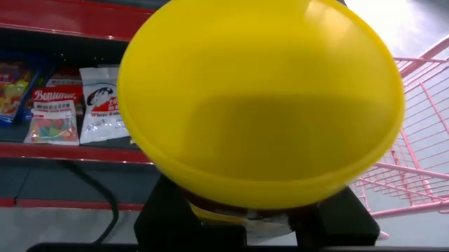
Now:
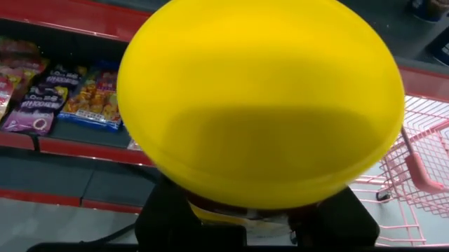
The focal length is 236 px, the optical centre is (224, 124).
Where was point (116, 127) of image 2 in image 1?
[11, 121]
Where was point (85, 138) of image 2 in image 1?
out of view
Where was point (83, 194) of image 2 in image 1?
[18, 194]
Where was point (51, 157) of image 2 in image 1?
out of view
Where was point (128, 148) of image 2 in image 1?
[26, 142]
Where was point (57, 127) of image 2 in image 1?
out of view
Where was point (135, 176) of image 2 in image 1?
[74, 172]
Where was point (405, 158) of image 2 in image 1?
hidden
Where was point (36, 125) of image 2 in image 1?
out of view
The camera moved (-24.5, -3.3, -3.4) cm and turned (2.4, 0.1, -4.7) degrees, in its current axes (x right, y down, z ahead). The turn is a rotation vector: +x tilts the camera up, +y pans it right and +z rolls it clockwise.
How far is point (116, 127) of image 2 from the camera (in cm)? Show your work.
In image 1: (11, 121)
Lens distortion: small
Corrected for the turn = (11, 121) rotated by (-2.4, -0.1, 4.7) degrees = (11, 113)
Disparity in x = 11 - 116 = -105 px
Pixels from centre = 11 - 224 = -213 px
Depth = (focal length × move right - pixels from centre × move ahead) / disparity = (236 × (-24.5) - (-213) × (-3.4)) / (-105) = (-5782 - 724.2) / (-105) = -6506.2 / (-105) = 62.0 cm
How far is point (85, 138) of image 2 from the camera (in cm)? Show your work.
In image 1: out of view, so can't triangulate
Estimated depth ≈ 61.9 cm
